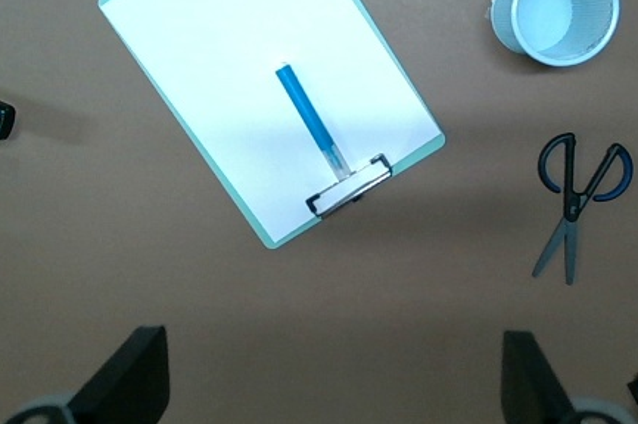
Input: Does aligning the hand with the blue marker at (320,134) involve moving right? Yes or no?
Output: No
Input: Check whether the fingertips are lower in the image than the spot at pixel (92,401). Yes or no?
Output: No
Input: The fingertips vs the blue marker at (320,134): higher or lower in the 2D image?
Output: Lower
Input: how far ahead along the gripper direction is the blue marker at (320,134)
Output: 41.2 centimeters
